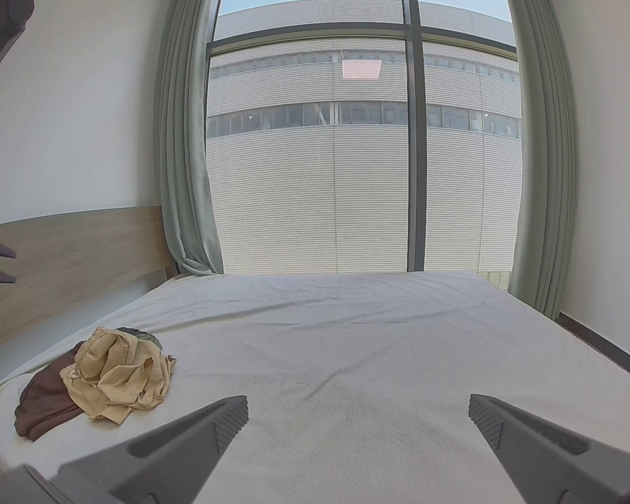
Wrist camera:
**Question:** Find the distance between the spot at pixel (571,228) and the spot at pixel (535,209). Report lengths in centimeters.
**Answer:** approx. 36.4 centimetres

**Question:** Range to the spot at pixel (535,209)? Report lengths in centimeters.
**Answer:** approx. 111.6 centimetres

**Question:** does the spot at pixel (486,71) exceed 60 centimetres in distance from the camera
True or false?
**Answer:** true

